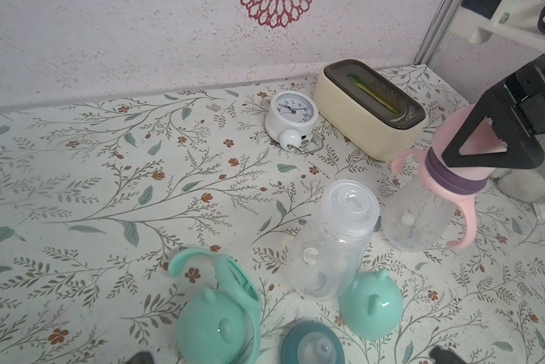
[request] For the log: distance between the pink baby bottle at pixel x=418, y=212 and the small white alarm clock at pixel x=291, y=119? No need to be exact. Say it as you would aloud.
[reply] twenty-four centimetres
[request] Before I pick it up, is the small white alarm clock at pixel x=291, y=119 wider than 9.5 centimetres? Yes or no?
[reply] no
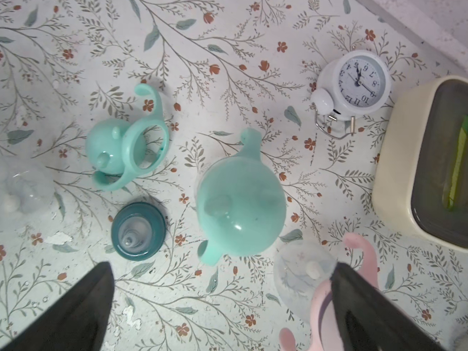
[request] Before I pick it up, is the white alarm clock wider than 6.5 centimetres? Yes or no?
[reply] yes
